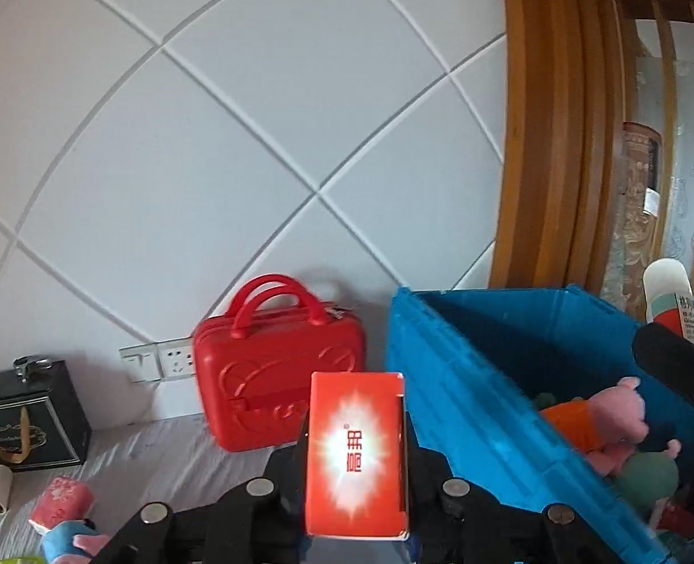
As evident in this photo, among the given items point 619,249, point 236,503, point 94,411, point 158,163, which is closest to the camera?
point 236,503

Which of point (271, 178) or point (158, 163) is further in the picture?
point (271, 178)

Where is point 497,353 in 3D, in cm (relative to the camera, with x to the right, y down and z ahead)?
(28.2, 12.7, 60.0)

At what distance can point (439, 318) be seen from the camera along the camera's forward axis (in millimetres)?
414

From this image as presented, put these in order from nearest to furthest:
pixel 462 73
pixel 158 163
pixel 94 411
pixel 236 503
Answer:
pixel 236 503
pixel 158 163
pixel 94 411
pixel 462 73

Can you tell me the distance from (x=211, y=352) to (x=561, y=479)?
469 millimetres

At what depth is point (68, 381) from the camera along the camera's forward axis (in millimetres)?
502

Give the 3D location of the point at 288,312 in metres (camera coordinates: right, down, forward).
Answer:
(-0.099, 0.050, 0.584)

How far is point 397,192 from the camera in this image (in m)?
0.706

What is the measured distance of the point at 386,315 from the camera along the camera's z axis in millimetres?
787

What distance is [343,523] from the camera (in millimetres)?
68

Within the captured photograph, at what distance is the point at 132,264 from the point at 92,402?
0.308 m

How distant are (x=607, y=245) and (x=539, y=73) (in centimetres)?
57.3

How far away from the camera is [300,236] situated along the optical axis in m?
0.653

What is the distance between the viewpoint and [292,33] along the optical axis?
20.58 inches

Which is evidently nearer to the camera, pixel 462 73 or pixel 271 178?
pixel 271 178

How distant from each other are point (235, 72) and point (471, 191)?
574 mm

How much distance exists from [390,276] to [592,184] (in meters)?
0.621

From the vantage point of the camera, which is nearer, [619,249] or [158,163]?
[158,163]

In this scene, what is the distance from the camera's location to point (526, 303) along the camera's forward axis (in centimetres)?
59.4

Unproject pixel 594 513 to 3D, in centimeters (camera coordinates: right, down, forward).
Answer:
(16.7, 14.6, 15.0)

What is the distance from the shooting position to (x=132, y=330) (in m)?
0.562

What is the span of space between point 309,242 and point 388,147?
25.0 centimetres
